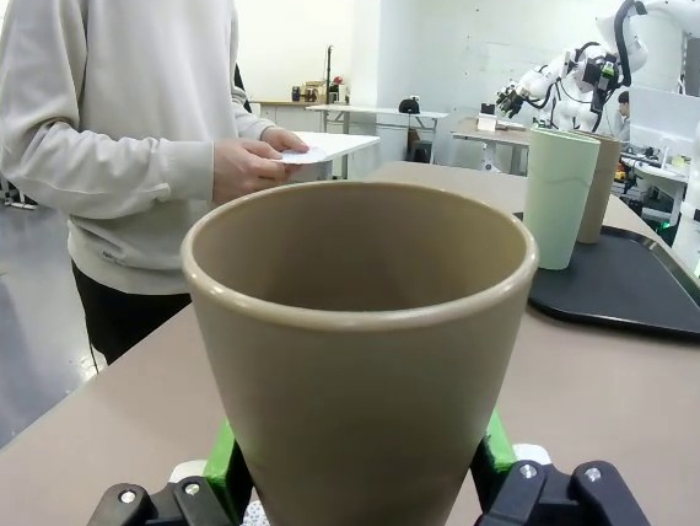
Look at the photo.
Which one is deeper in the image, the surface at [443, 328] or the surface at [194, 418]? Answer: the surface at [194, 418]
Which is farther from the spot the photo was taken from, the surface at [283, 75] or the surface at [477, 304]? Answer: the surface at [283, 75]
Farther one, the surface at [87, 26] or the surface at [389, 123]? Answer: the surface at [389, 123]
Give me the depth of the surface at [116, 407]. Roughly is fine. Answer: 0.26 meters
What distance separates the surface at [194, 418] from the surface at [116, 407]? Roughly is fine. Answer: 0.06 meters
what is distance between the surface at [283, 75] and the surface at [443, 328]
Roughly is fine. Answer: 5.92 meters
